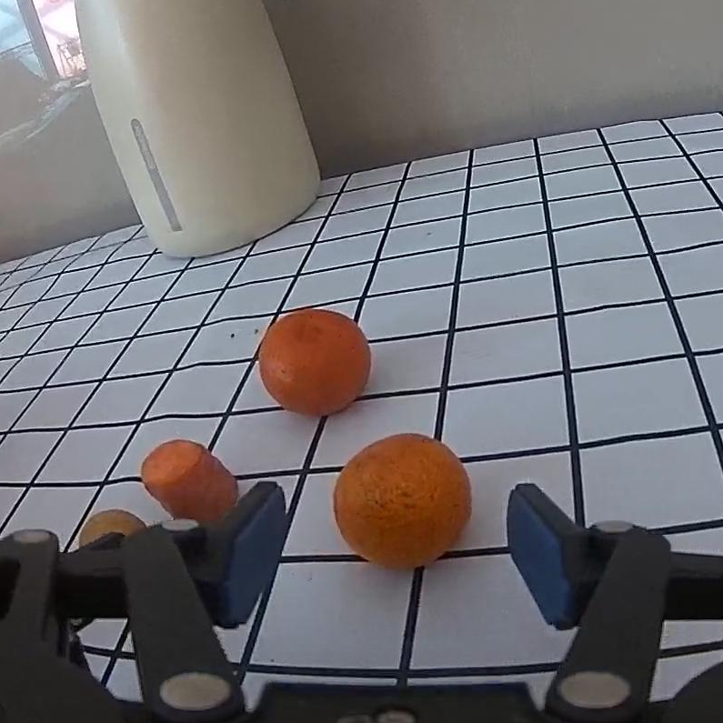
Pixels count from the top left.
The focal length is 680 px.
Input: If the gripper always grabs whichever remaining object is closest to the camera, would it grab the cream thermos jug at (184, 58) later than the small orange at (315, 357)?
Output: Yes
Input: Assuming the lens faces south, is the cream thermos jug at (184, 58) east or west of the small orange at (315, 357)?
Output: East
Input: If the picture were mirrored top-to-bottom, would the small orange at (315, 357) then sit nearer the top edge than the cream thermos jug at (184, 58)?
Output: Yes
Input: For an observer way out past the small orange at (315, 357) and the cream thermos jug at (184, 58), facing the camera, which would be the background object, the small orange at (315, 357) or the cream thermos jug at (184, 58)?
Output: The small orange
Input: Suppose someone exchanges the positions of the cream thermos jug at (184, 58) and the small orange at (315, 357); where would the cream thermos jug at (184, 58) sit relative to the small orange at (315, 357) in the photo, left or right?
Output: Right
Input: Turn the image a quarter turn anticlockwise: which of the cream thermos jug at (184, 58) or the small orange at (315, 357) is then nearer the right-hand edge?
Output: The small orange
